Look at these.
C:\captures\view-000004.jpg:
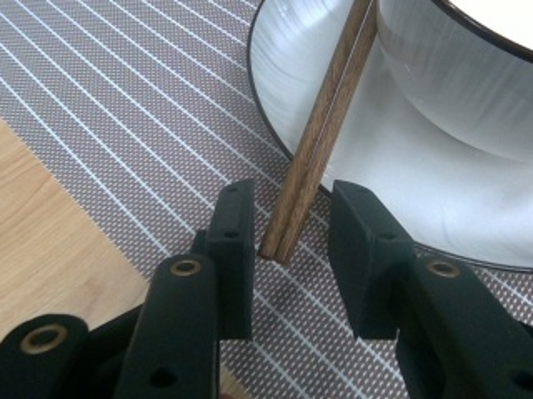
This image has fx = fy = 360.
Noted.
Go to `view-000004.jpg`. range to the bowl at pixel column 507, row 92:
0.09 m
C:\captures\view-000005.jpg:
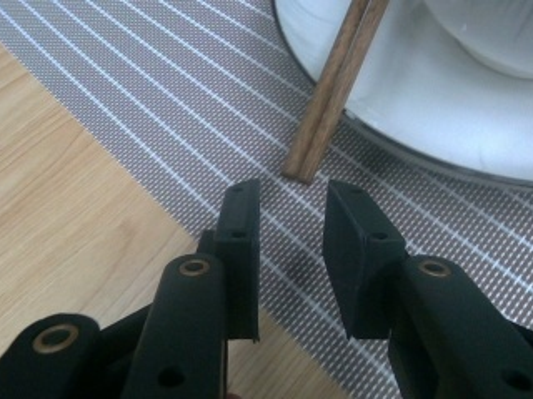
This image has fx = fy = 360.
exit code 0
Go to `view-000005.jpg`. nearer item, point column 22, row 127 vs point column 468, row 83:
Point column 468, row 83
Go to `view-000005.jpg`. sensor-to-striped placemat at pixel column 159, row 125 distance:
0.16 m
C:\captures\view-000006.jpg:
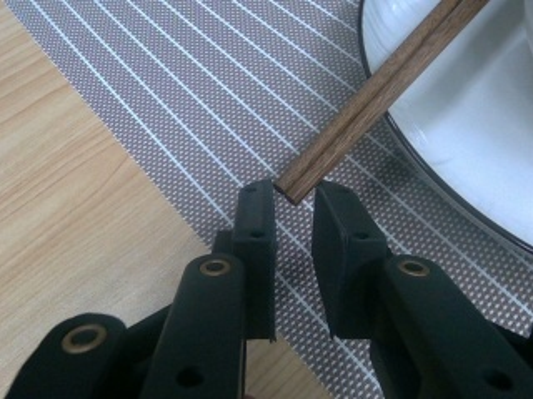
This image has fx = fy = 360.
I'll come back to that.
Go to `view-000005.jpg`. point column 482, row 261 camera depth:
0.12 m
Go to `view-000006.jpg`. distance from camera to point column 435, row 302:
0.06 m
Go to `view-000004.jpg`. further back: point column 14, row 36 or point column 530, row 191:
Point column 14, row 36
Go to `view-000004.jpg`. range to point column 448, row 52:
0.09 m
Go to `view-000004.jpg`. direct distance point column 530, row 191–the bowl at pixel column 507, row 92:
0.07 m
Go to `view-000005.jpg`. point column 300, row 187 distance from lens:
0.14 m
